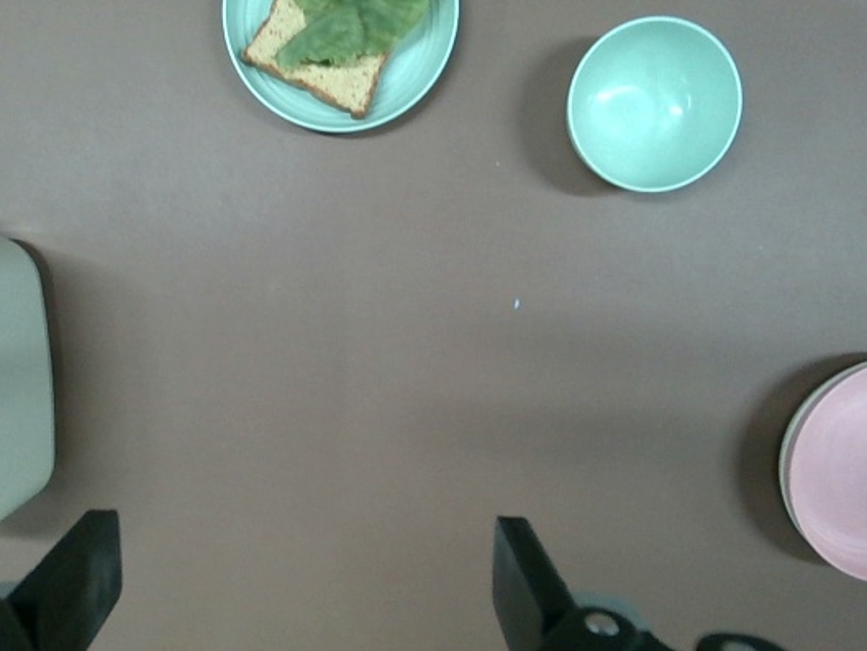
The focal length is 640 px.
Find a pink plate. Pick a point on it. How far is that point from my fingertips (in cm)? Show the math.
Where the fingertips would meet: at (307, 550), depth ≈ 16.4 cm
Pink plate: at (825, 443), depth ≈ 54.2 cm
Forward = object depth − fingertip depth = 54.2 − 16.4 = 37.8 cm
Right of the fingertips ≈ 42.1 cm
Down from the fingertips ≈ 5.2 cm
Distance = √(forward² + right² + down²) = √(37.8² + 42.1² + 5.2²) = 56.8 cm
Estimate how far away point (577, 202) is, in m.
0.560
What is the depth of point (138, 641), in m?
0.627
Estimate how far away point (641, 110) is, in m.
0.535
